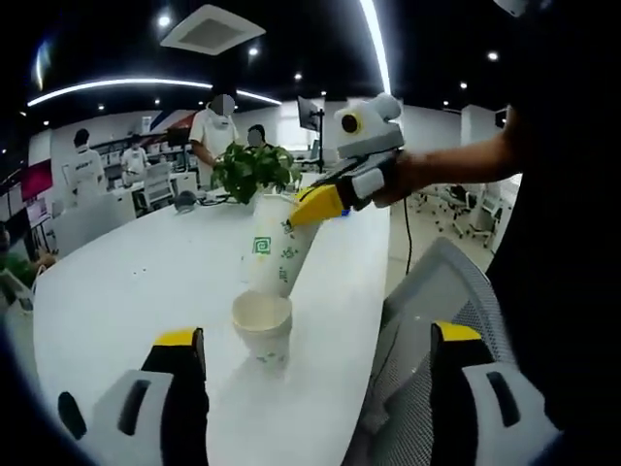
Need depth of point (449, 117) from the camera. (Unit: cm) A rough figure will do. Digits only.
394
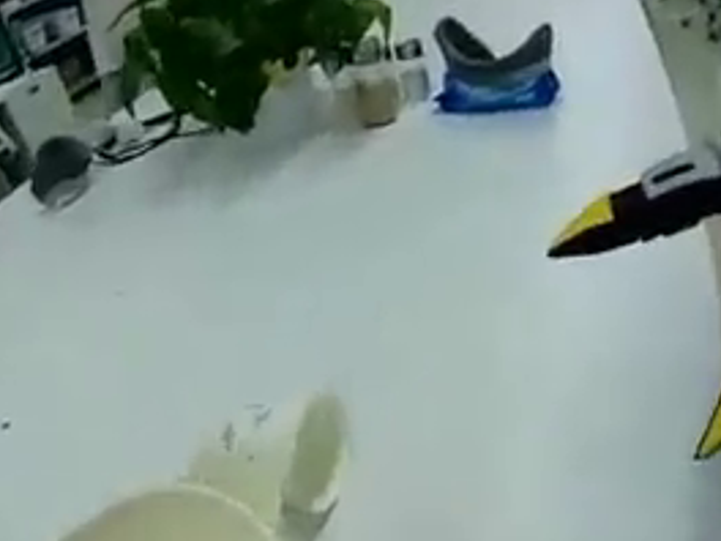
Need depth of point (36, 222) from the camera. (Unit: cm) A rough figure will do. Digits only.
89
